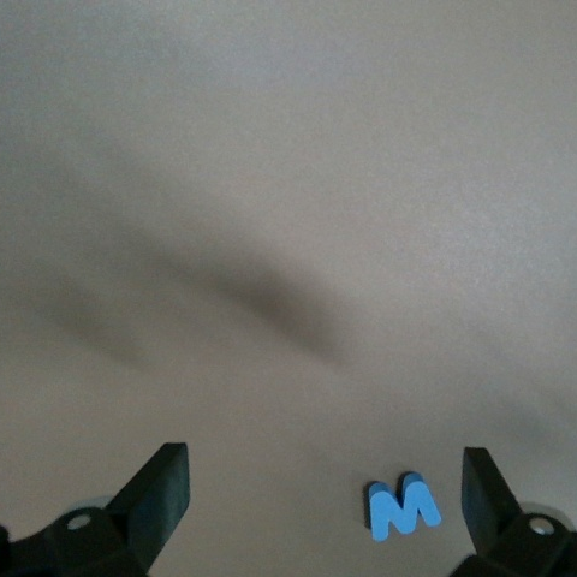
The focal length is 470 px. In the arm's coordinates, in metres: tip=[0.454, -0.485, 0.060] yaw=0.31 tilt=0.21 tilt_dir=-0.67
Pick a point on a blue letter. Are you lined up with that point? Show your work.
Blue letter: at (385, 510)
Spot straight below the gripper: (318, 386)
Offset right in the picture ≈ 0.032 m
Offset up in the picture ≈ -0.071 m
Picture right, in the arm's axes = (cos(yaw), sin(yaw)) = (cos(0.31), sin(0.31)) = (0.952, 0.305)
Picture up, in the arm's axes = (-sin(yaw), cos(yaw)) = (-0.305, 0.952)
Move = offset right * picture right + offset up * picture up = 0.032 * (0.952, 0.305) + (-0.071) * (-0.305, 0.952) = (0.052, -0.058) m
New position = tip + move = (0.454, -0.485) + (0.052, -0.058) = (0.506, -0.543) m
Length of the move = sqrt(0.052^2 + (-0.058)^2) = 0.078 m
Lined up (within 0.02 m)? 0.078 >= 0.02, so no
